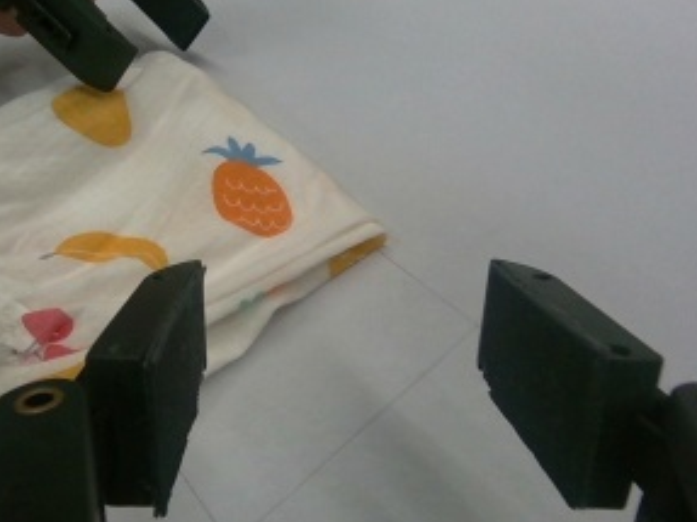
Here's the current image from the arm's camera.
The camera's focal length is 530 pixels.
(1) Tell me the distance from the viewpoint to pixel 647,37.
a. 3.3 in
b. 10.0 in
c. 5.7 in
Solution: b
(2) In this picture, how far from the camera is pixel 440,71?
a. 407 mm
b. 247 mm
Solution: b
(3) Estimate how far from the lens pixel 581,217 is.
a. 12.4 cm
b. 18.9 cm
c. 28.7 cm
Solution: b
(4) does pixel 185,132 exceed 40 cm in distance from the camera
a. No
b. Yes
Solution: a
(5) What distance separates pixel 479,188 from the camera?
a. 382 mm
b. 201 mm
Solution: b
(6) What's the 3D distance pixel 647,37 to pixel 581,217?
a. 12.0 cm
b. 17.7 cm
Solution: a
